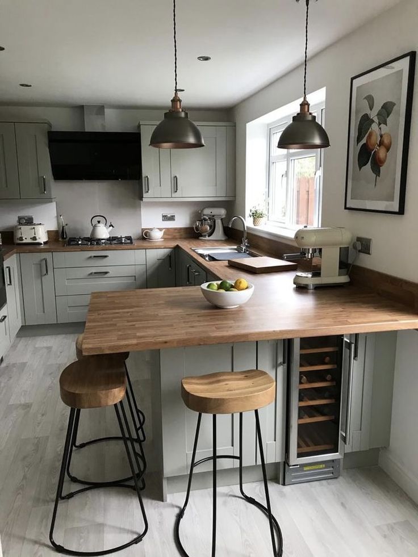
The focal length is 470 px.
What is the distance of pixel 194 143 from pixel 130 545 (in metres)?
1.78

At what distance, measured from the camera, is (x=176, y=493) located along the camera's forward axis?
229 centimetres

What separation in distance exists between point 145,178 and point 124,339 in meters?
3.44

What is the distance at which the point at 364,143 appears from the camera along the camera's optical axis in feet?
8.45

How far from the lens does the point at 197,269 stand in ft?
13.0

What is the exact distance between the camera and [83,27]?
260 cm

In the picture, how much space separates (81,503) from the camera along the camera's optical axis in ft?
7.30

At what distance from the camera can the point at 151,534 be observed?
6.64 feet

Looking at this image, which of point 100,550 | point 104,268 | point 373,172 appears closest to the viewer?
point 100,550

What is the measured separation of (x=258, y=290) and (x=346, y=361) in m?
0.64

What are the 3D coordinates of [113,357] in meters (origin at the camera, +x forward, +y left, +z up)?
(2.23, 0.45, -0.38)

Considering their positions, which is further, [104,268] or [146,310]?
[104,268]

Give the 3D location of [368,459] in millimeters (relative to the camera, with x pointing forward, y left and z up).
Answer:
(2516, -849, -963)

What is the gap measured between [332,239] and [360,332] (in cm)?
79

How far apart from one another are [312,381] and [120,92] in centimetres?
321

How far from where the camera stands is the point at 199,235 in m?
5.44

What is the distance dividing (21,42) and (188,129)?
1423 millimetres

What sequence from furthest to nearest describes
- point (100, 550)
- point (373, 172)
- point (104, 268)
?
point (104, 268), point (373, 172), point (100, 550)

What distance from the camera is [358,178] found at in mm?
2656

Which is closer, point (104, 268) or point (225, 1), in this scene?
point (225, 1)

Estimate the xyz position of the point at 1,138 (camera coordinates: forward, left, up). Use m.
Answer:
(4.62, 2.03, 1.37)

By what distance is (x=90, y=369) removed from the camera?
2.11 metres
